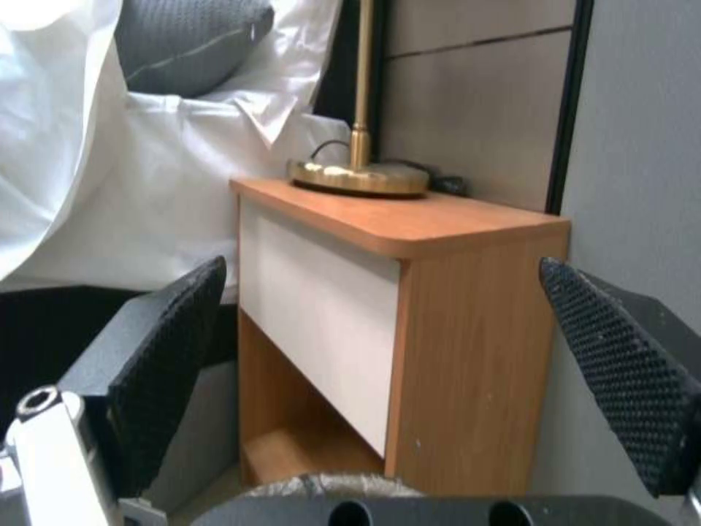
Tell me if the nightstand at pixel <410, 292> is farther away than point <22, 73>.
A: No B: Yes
A: No
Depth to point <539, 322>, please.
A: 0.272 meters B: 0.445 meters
B: 0.445 meters
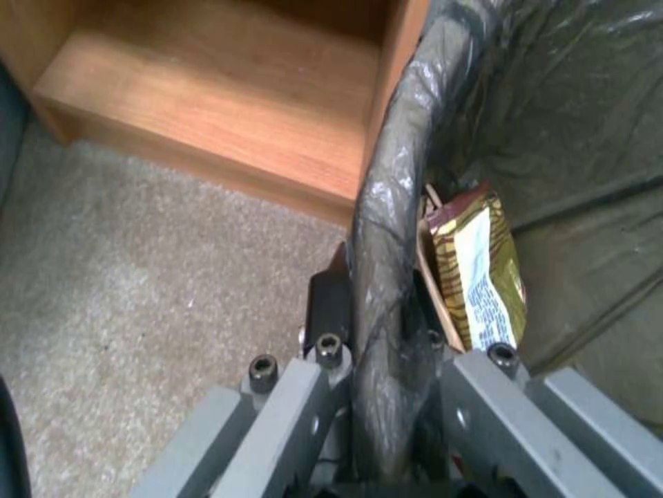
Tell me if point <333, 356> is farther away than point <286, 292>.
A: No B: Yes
A: No
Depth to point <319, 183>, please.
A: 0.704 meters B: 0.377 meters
B: 0.377 meters
